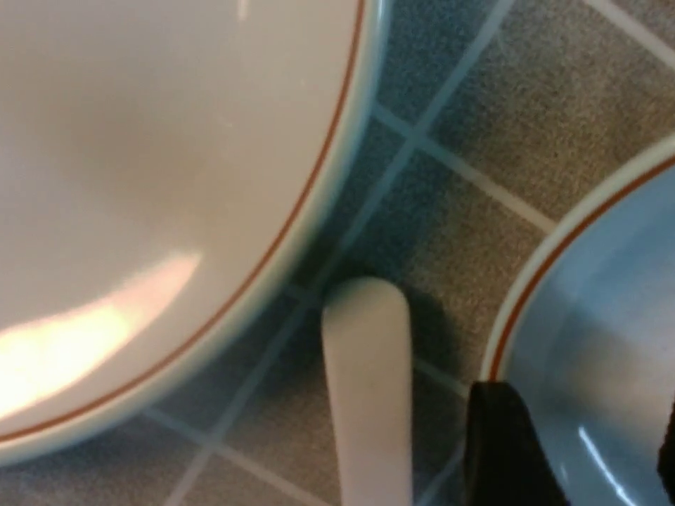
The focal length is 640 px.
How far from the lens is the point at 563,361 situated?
0.133 meters

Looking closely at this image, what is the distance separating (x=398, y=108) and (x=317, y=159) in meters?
0.026

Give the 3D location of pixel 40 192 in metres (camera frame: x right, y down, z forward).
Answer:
(-0.053, -0.011, 0.118)

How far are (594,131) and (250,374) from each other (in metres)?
0.085

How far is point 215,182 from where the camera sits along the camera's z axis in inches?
4.41

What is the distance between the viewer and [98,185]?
117mm

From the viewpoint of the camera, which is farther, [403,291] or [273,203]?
[403,291]

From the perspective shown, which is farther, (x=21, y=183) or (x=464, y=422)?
(x=464, y=422)

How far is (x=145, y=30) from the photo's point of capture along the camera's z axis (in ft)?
0.366

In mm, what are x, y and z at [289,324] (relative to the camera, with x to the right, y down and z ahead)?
(-10, 15, 133)

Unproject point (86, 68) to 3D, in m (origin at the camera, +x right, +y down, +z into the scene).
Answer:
(-0.043, -0.032, 0.114)

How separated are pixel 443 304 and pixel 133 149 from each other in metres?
0.067

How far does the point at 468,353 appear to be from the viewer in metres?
0.135

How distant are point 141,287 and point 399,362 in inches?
1.95

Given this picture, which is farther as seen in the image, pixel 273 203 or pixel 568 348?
pixel 568 348

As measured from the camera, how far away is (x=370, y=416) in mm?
124

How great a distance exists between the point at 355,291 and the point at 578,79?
0.059 m

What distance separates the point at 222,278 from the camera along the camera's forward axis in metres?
0.112

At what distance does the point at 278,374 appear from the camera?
0.444 ft

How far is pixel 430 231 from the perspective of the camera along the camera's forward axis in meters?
0.128

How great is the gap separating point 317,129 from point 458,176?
3.5 cm
